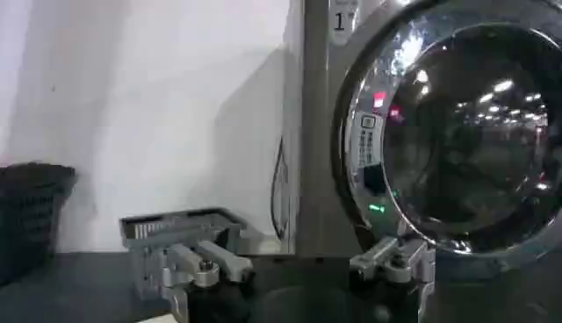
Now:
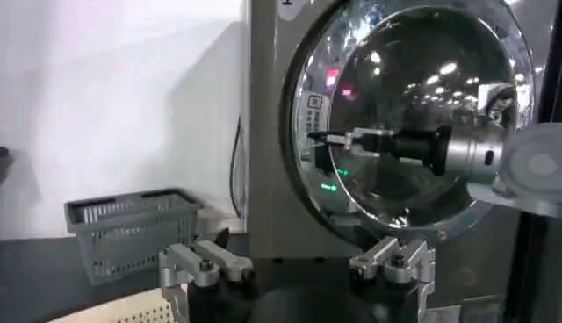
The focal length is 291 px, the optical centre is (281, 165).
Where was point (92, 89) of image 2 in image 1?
[147, 114]
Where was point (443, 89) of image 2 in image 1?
[498, 108]
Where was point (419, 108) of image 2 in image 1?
[471, 128]
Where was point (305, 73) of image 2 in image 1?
[357, 95]
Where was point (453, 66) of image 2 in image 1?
[509, 83]
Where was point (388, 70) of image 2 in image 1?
[438, 90]
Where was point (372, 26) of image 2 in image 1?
[424, 48]
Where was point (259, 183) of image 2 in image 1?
[310, 203]
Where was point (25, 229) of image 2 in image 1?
[85, 243]
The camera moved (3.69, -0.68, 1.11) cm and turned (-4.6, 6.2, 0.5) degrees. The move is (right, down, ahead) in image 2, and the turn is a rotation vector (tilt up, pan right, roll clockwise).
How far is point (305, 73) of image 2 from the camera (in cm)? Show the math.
Same point in image 1: (357, 95)
Lens distortion: small
With the camera's turn undone = (357, 95) rotated by (4.6, -6.2, -0.5) degrees = (325, 71)
Parallax in x = 325 − 305 = 20 px
Pixels from centre = 325 − 281 = 44 px
Depth = (focal length × move right − pixels from centre × move ahead) / parallax = (291 × 3.69 − 44 × 1.11) / 20 = (1073.79 − 48.84) / 20 = 1024.95 / 20 = 51.2 cm
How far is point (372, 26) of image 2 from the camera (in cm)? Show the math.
Same point in image 1: (424, 48)
Lens distortion: small
With the camera's turn undone = (424, 48) rotated by (4.6, -6.2, -0.5) degrees = (390, 25)
Parallax in x = 390 − 372 = 18 px
Pixels from centre = 390 − 281 = 109 px
Depth = (focal length × move right − pixels from centre × move ahead) / parallax = (291 × 3.69 − 109 × 1.11) / 18 = (1073.79 − 120.99) / 18 = 952.8 / 18 = 52.9 cm
